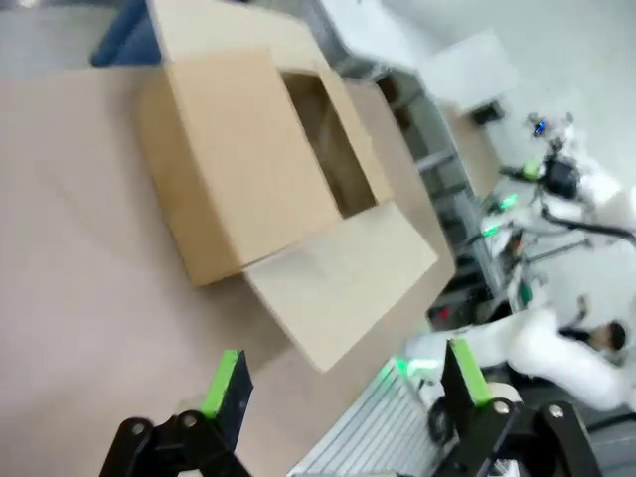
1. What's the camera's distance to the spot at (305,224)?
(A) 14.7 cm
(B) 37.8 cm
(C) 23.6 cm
B
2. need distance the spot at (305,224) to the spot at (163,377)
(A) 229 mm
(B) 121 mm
A
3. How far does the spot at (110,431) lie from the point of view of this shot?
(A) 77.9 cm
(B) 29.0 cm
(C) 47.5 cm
B
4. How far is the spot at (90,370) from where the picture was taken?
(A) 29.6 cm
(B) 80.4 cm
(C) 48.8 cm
A
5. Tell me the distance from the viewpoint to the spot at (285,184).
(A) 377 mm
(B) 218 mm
A
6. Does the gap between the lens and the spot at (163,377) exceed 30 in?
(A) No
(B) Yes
A
